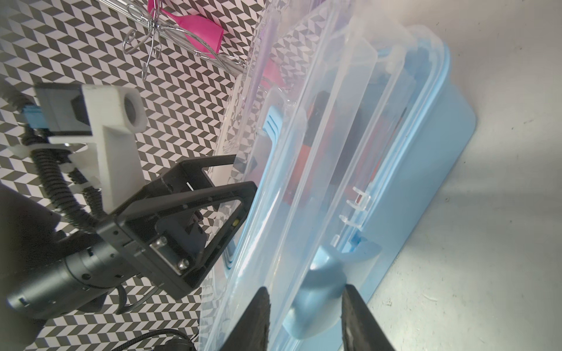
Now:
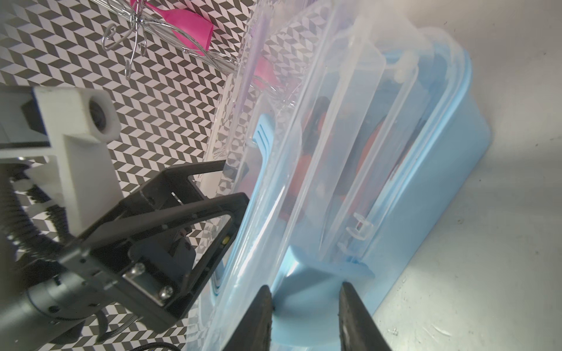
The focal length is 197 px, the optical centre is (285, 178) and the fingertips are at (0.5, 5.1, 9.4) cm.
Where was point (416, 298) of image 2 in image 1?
[408, 271]
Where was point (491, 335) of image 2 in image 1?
[471, 297]
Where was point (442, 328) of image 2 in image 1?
[430, 295]
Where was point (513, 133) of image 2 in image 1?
[493, 119]
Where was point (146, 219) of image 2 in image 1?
[169, 199]
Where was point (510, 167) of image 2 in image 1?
[490, 149]
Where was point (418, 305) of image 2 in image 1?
[410, 277]
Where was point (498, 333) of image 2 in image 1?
[477, 293]
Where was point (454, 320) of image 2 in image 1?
[440, 286]
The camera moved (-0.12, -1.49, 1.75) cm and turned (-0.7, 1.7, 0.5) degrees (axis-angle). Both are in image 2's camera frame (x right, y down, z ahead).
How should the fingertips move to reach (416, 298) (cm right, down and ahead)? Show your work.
In image 1: (408, 271)
Lens distortion: small
Without the rotation = (408, 271) rotated by (0.7, -1.7, -0.5) degrees = (400, 265)
Disparity in y = 265 - 298 = -33 px
Pixels from centre = 265 - 178 = 87 px
Depth = (focal length * move down - pixels from centre * move ahead) / disparity = (197 * (-1.49) - 87 * 1.75) / (-33) = (-293.53 - 152.25) / (-33) = -445.78 / (-33) = 13.5 cm
Right of the camera ~ 9.0 cm
Down from the camera ~ 7.7 cm
From the fingertips = (right, down, depth) - fingertips = (9.0, 7.7, 13.5) - (0.5, 5.1, 9.4) = (8.5, 2.6, 4.1) cm
Between the fingers? no
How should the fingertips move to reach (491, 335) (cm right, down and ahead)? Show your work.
In image 1: (471, 297)
Lens distortion: small
Without the rotation = (471, 297) rotated by (0.7, -1.7, -0.5) degrees = (460, 289)
Disparity in y = 289 - 335 = -46 px
Pixels from centre = 289 - 178 = 111 px
Depth = (focal length * move down - pixels from centre * move ahead) / disparity = (197 * (-1.49) - 111 * 1.75) / (-46) = (-293.53 - 194.25) / (-46) = -487.78 / (-46) = 10.6 cm
Right of the camera ~ 11.1 cm
Down from the camera ~ 7.9 cm
From the fingertips = (right, down, depth) - fingertips = (11.1, 7.9, 10.6) - (0.5, 5.1, 9.4) = (10.6, 2.8, 1.2) cm
Between the fingers? no
